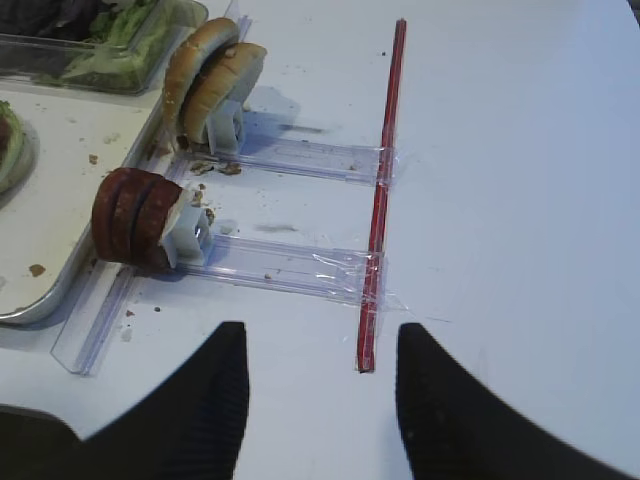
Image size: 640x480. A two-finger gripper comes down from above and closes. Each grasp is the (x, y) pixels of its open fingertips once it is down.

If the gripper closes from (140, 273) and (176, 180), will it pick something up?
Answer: Yes

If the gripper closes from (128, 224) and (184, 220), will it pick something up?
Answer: No

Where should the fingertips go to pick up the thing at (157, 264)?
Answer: [[76, 251], [216, 202]]

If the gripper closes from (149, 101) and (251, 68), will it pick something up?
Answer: No

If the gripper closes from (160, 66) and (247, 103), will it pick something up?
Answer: Yes

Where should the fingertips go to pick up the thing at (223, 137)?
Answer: [[154, 72], [263, 87]]

